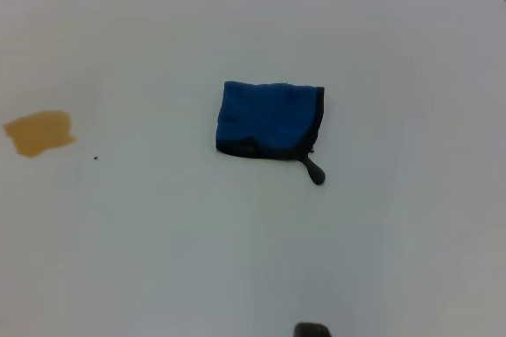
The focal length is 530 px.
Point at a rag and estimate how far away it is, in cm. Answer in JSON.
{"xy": [270, 120], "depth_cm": 60.9}
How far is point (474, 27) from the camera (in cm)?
70.5
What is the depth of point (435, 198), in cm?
56.4
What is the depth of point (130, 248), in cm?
53.5
